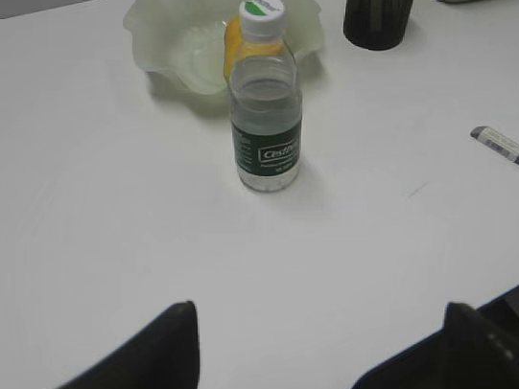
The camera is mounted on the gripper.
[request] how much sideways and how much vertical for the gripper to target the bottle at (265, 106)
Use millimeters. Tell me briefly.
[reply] Move 36 mm to the left and 21 mm up.
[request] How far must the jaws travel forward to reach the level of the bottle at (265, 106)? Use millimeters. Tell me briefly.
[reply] 263 mm.
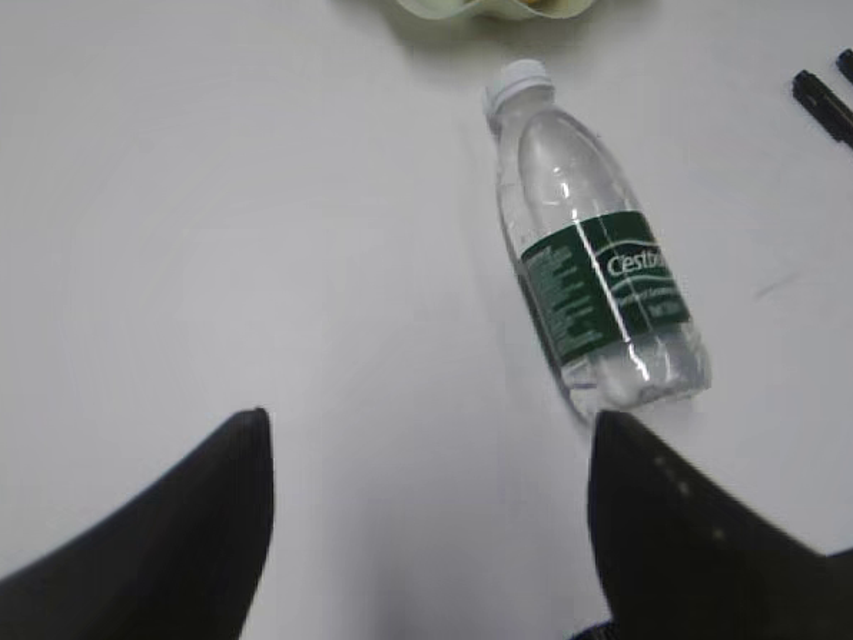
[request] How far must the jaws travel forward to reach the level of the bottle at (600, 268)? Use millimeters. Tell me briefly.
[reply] 180 mm.
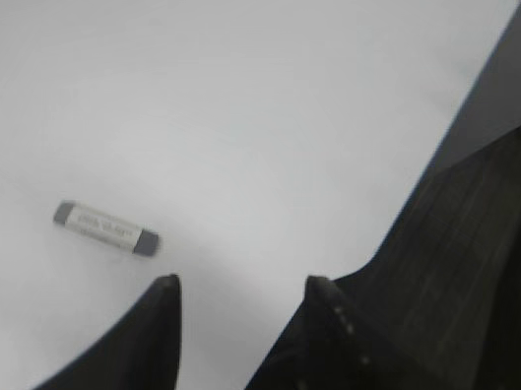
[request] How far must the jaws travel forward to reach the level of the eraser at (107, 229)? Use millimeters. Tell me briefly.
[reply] 167 mm.
